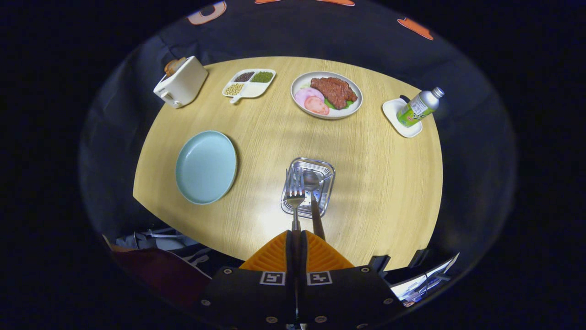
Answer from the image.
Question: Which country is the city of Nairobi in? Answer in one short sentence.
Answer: Nairobi is in Kenya.

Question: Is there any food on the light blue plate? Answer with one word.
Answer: No

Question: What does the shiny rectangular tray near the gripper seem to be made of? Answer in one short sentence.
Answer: It seems to be made of metal.

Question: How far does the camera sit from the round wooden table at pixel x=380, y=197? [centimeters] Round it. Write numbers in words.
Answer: thirty-one centimetres

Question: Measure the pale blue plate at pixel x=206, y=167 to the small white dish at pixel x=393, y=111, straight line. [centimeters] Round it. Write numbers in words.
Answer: fifty-six centimetres

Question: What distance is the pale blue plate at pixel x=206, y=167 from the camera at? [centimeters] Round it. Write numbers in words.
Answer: thirty-four centimetres

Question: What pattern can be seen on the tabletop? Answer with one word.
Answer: Woodgrain

